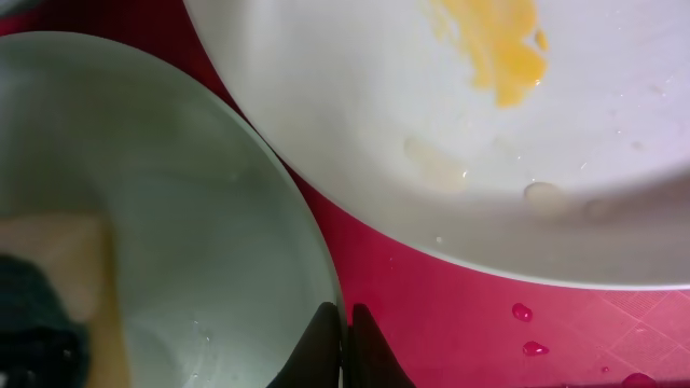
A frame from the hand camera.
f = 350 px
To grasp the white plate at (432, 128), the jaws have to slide right.
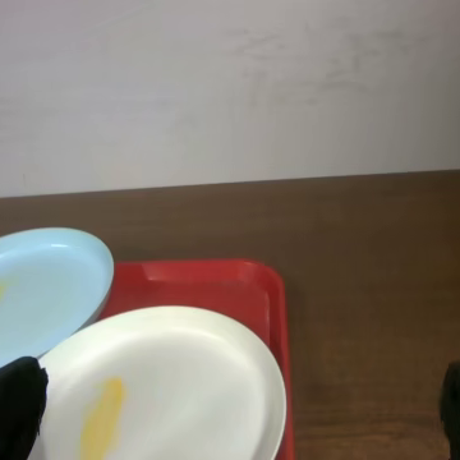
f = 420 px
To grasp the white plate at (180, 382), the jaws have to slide left.
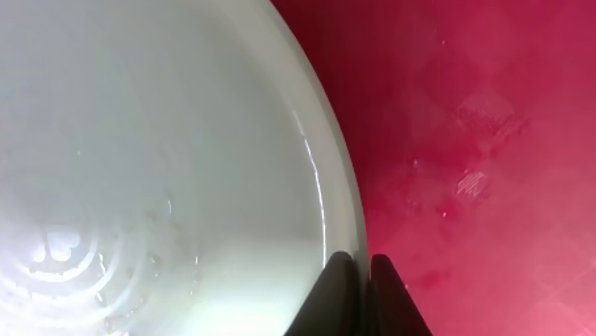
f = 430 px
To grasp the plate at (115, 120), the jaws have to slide left.
